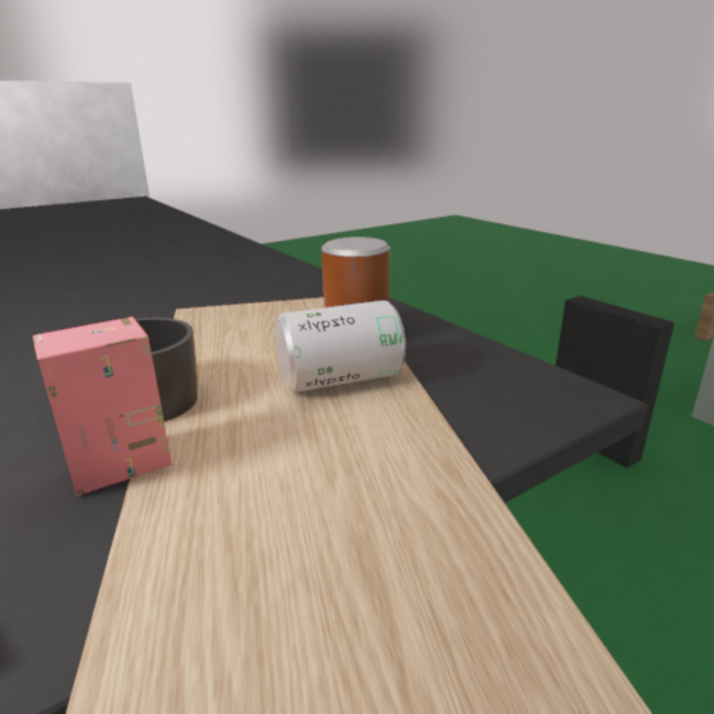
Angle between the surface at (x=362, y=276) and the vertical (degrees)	0
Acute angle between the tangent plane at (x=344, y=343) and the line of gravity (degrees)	25
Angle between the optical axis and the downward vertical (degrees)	66
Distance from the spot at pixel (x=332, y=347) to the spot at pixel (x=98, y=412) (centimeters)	20
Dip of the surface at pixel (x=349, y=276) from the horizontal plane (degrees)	90
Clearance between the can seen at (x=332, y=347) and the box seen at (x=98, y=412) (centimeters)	12
